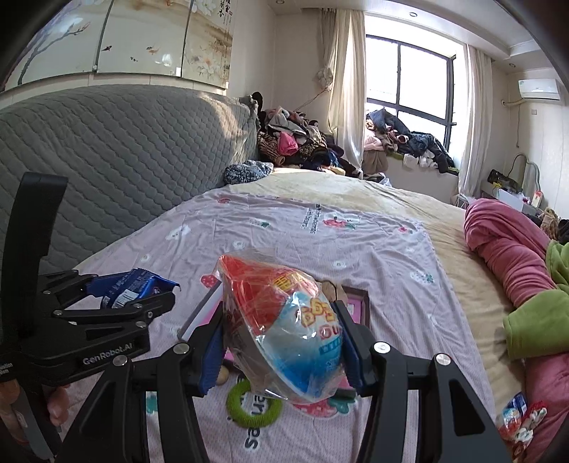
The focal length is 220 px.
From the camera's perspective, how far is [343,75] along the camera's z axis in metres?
1.810

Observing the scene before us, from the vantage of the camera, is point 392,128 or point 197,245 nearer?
point 197,245

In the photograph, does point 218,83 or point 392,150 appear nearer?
point 218,83

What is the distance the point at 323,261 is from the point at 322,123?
2245mm

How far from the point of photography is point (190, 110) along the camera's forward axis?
890 mm

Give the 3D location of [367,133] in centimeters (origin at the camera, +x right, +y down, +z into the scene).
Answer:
(101.7, -138.0, 221.3)

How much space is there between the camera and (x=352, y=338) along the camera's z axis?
0.259 feet

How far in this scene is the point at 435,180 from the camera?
217.4 centimetres

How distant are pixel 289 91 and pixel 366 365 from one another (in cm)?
284.0

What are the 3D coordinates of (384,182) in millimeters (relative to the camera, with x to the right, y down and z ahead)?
(1069, -700, 2047)

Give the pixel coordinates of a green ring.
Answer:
(248, 402)

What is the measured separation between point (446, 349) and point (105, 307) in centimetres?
52.9

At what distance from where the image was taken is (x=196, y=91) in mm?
1018

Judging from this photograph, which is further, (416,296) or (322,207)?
(322,207)

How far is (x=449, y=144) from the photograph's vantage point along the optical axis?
2324 millimetres

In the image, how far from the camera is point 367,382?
5.9 cm

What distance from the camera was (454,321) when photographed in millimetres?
364

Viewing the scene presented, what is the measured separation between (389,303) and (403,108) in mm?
3328
